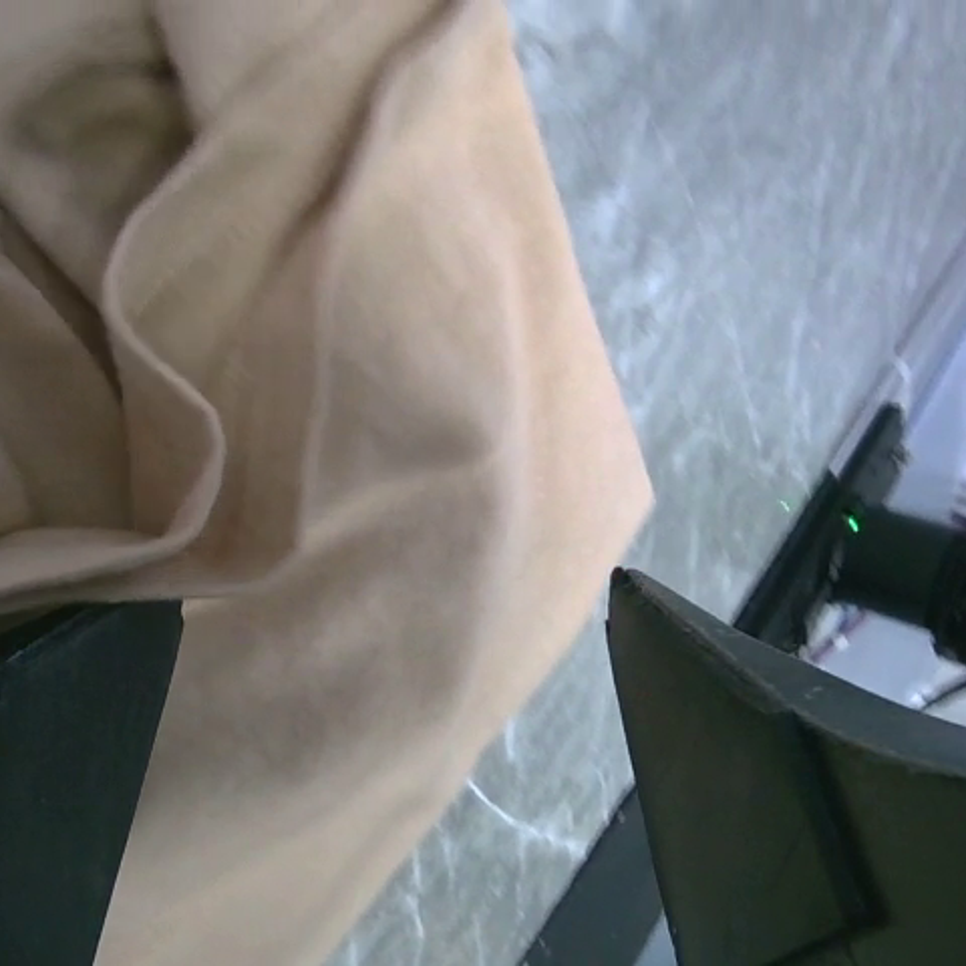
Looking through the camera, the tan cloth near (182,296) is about 13.5 cm away.
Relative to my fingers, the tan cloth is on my left.
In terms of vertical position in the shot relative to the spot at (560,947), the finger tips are further up.
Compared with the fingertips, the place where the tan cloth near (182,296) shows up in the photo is higher.
